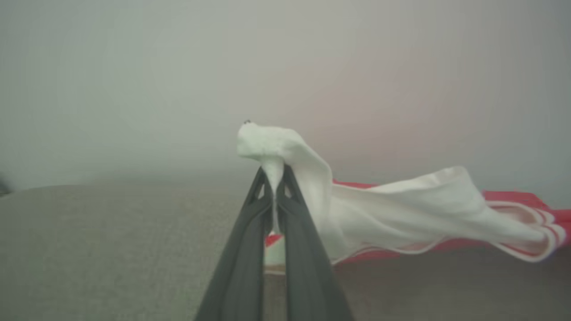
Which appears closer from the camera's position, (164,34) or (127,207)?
(127,207)

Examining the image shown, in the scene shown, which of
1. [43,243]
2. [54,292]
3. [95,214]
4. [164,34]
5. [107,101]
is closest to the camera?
[54,292]

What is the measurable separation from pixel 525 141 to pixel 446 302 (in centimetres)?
43.7

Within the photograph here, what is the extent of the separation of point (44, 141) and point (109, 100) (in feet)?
0.72

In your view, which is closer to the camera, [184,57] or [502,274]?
[502,274]

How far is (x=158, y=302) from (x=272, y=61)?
33.4 centimetres

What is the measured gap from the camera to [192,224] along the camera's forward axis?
245 mm

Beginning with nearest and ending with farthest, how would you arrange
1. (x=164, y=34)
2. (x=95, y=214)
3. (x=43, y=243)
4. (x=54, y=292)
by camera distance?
(x=54, y=292) → (x=43, y=243) → (x=95, y=214) → (x=164, y=34)

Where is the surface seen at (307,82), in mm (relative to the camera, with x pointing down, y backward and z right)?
(-117, -368, 38)

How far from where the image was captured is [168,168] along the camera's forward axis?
1.543 feet

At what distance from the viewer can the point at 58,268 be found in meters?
0.18

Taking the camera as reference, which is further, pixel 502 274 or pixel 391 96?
pixel 391 96

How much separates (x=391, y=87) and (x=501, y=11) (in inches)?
7.29

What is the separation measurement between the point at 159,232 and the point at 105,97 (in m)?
0.31

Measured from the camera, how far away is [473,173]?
0.46 m

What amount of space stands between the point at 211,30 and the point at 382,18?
25.5 cm

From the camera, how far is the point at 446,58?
343mm

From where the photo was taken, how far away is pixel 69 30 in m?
0.33

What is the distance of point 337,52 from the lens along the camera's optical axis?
1.127 ft

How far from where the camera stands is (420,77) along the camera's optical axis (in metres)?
0.36

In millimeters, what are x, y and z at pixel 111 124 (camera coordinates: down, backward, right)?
(-53, -421, -338)

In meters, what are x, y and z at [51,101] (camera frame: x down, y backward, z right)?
(-0.095, -0.401, -0.448)

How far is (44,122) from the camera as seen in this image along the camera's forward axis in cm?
42.5
